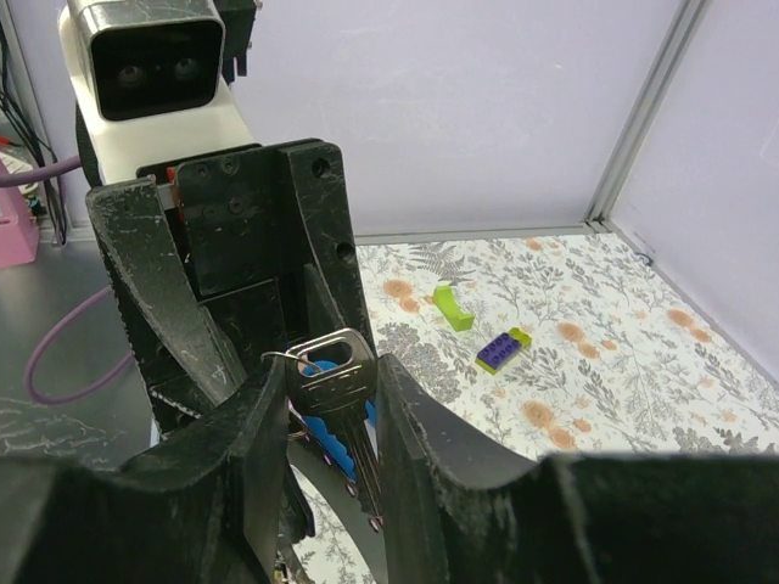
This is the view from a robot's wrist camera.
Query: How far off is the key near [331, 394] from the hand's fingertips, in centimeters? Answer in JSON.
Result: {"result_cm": 0.9}
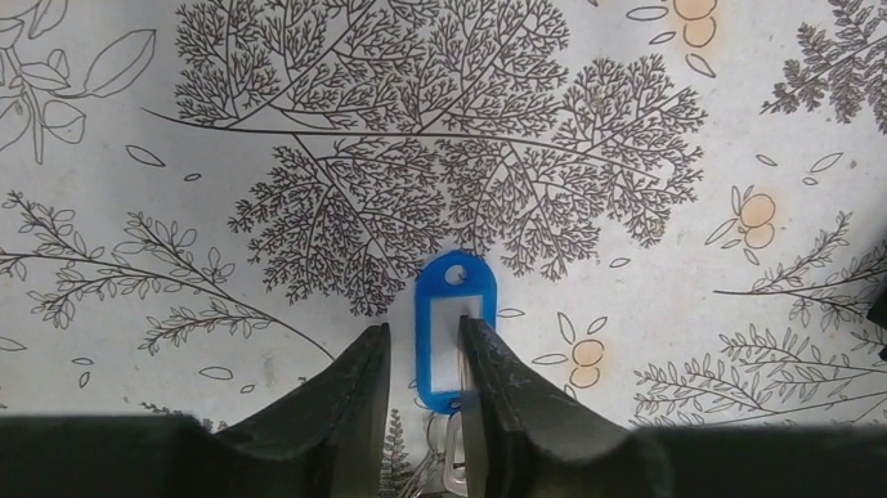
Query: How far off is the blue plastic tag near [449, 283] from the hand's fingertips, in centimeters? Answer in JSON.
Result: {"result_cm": 1.4}
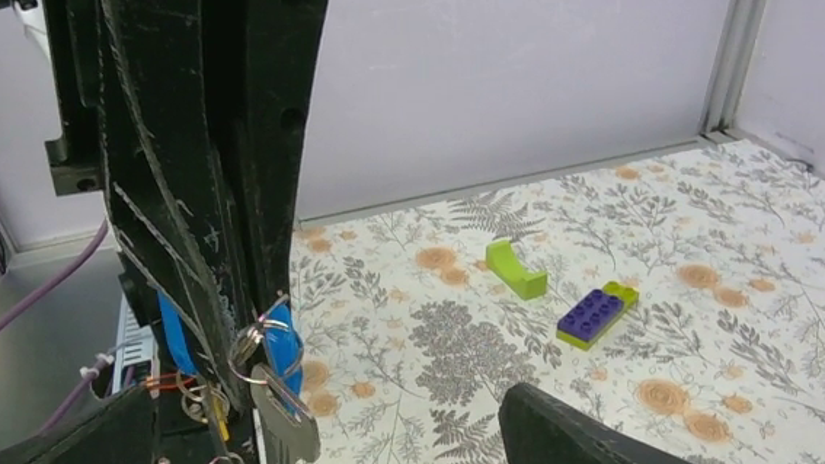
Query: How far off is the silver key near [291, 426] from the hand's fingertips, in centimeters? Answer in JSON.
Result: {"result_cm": 1.8}
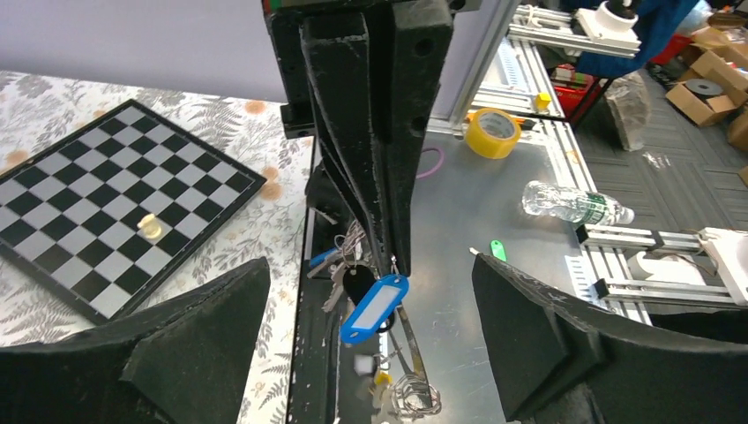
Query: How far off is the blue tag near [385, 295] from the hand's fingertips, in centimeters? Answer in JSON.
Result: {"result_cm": 4.7}
